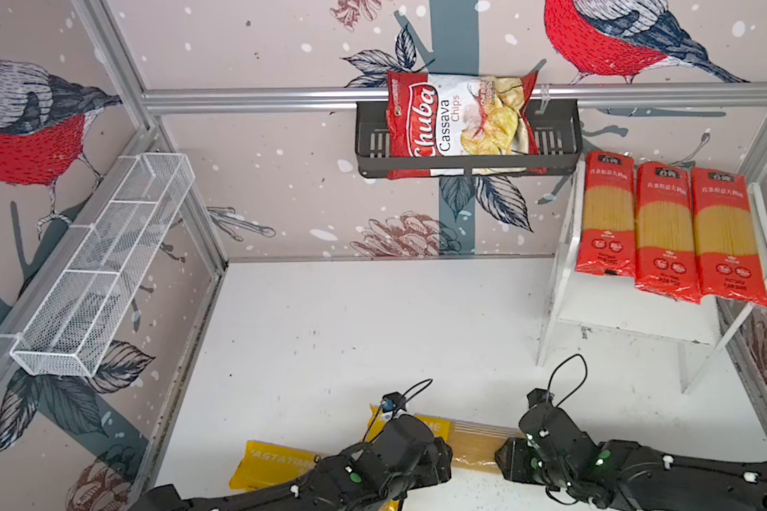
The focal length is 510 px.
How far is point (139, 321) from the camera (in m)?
0.97
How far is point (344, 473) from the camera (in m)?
0.63
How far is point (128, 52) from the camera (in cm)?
88.7
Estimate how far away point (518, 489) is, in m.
0.88
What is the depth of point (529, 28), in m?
0.89
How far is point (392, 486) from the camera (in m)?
0.69
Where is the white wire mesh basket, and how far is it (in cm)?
(63, 335), 70.7 cm
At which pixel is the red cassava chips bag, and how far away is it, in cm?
(427, 114), 88.5 cm
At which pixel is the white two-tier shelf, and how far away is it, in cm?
(701, 328), 90.1 cm
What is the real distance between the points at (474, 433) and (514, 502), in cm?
13.5
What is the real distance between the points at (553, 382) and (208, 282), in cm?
94.0
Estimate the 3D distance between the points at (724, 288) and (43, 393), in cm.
98.0
